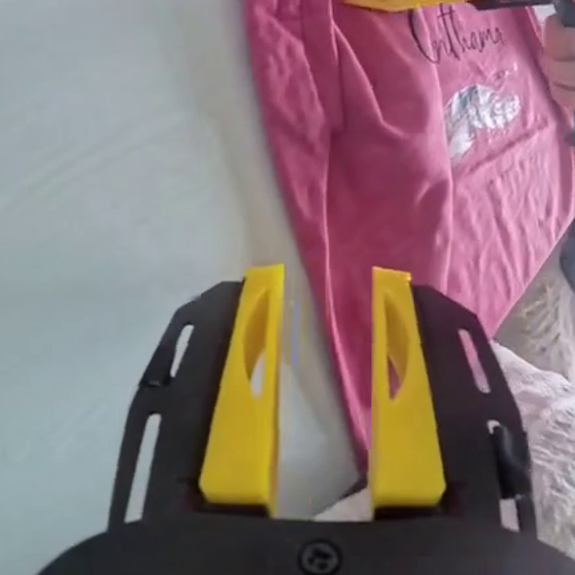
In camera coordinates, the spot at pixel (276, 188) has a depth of 24.5 centimeters.
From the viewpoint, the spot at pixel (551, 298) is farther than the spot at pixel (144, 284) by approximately 77.6 centimeters.
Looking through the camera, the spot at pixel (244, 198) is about 23.6 centimeters away.
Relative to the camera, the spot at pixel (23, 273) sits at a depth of 18.2 centimeters.
